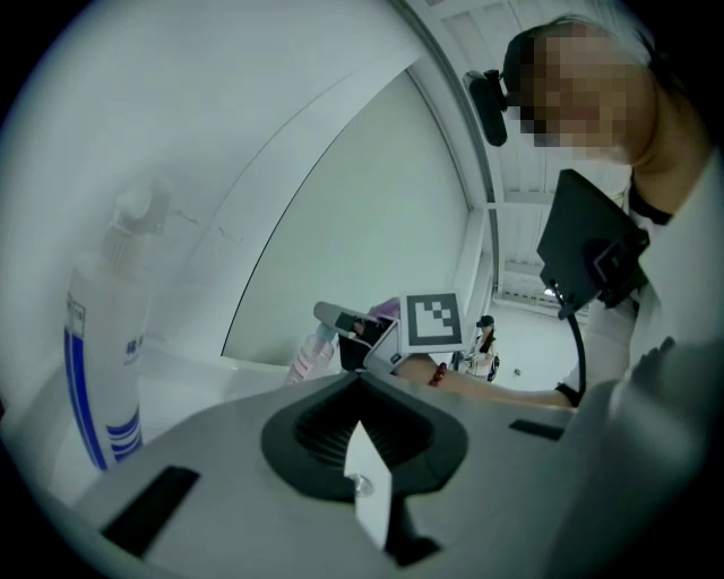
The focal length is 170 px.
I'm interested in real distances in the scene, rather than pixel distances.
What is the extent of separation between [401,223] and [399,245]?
11.2 centimetres

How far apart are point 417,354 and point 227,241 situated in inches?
12.17

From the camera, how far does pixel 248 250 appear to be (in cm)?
24.8

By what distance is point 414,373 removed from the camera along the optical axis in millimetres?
162

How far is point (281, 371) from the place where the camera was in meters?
0.319

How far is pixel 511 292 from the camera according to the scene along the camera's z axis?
10.958ft

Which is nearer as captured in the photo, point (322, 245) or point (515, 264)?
point (322, 245)

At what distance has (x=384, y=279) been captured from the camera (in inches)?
30.70

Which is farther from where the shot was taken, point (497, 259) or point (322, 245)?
point (497, 259)

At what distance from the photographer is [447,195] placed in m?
1.159

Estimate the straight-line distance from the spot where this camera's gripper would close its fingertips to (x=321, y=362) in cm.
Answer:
13.8

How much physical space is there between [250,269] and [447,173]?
60.17 inches

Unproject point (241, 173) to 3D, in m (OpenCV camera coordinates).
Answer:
(-0.191, -0.187, 0.211)

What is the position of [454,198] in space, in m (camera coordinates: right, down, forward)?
(0.817, -0.793, 1.274)

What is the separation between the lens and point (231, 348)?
385mm

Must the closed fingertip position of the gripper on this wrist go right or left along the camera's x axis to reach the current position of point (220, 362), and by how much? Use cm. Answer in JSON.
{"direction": "left", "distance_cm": 25.0}

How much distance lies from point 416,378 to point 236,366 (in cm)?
29.8

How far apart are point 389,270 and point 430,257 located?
453mm

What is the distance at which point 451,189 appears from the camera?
121.7 centimetres

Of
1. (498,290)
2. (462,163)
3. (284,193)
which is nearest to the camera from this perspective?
(284,193)

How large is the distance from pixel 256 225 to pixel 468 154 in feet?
5.739

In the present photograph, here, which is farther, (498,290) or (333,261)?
(498,290)

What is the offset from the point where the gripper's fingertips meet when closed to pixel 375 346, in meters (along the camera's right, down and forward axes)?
(0.007, 0.004, 0.055)

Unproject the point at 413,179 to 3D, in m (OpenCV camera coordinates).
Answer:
(0.289, -0.601, 0.813)

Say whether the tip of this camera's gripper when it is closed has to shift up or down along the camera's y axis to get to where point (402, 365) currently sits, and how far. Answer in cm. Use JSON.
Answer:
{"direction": "down", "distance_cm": 2.6}

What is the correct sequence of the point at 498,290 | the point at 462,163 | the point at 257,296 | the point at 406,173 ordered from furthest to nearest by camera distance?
the point at 498,290
the point at 462,163
the point at 406,173
the point at 257,296

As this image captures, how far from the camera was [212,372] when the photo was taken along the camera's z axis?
0.215 meters
